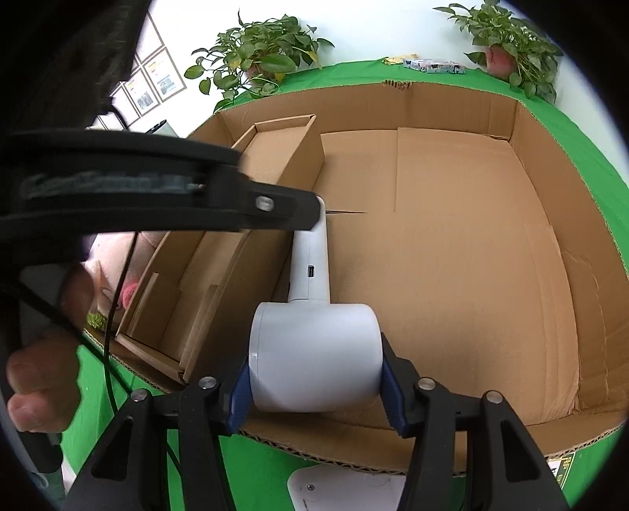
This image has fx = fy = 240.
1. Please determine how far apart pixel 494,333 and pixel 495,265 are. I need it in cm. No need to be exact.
~6 cm.
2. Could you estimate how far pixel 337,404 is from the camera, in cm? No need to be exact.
~9 cm.
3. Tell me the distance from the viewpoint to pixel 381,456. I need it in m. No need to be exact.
~0.07 m.
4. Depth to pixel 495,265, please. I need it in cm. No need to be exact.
~15 cm.
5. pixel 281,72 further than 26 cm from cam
Yep.
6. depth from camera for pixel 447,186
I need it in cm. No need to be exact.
~20 cm.
